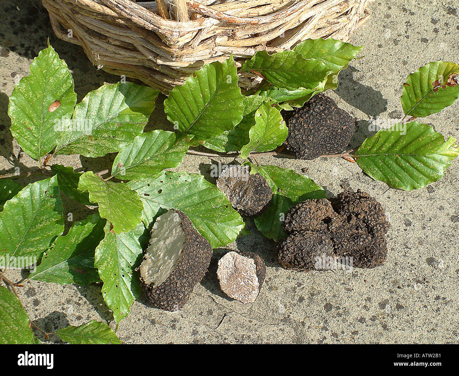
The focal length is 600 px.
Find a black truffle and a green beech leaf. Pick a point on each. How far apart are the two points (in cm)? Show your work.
Black truffle: at (336, 225), depth ~ 44.9 cm
Green beech leaf: at (40, 102), depth ~ 41.5 cm
Offset in the image plane ~ 22.9 cm
Depth offset = 44.9 - 41.5 = 3.4 cm
Total distance = sqrt(offset in the image plane**2 + depth offset**2) = sqrt(22.9**2 + 3.4**2) = 23.2 cm
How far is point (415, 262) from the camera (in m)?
0.479
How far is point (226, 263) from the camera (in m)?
0.451
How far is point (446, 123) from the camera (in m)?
0.499
